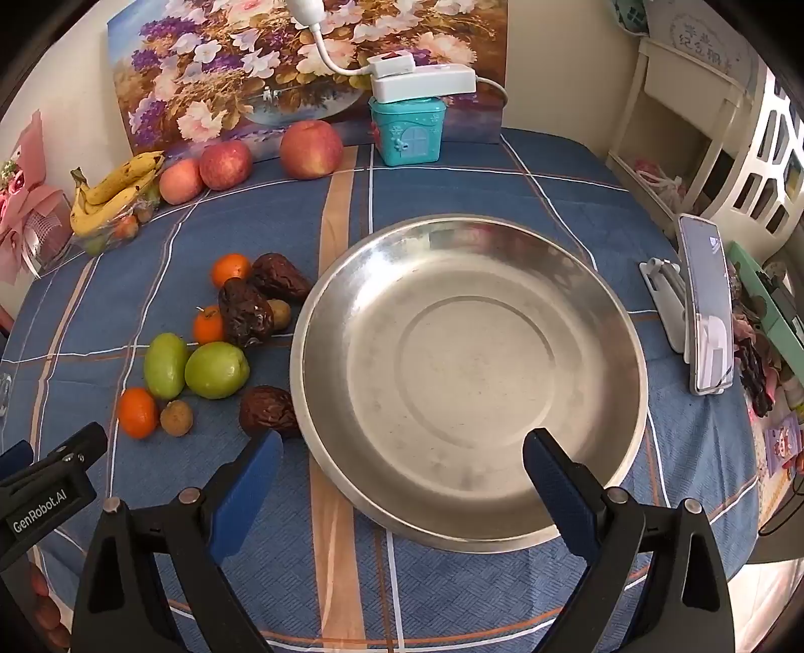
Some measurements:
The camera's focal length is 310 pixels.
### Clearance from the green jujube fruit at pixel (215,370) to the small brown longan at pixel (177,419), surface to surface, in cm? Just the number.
1.2

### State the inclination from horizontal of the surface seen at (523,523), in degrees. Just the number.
65

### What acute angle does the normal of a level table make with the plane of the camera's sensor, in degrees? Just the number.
58

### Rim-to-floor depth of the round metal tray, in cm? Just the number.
3.0

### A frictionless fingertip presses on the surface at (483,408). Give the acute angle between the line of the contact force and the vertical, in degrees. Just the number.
1

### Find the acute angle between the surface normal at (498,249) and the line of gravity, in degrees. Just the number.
49

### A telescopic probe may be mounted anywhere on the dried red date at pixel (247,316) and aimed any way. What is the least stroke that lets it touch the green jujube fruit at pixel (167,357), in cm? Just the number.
4.2

